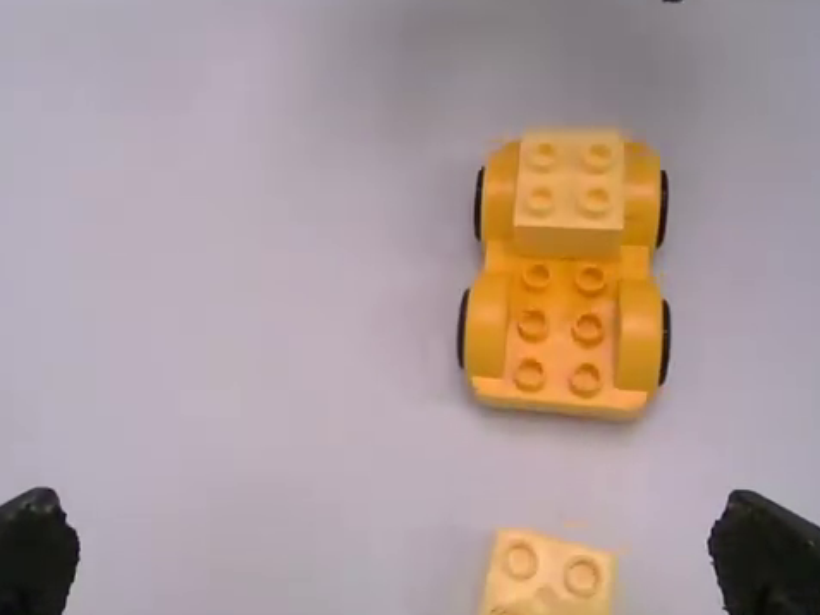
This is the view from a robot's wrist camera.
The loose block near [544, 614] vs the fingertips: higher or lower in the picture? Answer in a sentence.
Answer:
The loose block near [544, 614] is lower in the picture.
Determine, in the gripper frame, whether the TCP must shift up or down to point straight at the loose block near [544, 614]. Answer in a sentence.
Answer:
For pointing at the loose block near [544, 614], the required vertical shift in gripper coordinates is down.
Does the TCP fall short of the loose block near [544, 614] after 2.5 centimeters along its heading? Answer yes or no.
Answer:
yes
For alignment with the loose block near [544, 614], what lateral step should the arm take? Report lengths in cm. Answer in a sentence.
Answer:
I need to move sideways to line up with the loose block near [544, 614], and the move is 3.9 centimeters right.
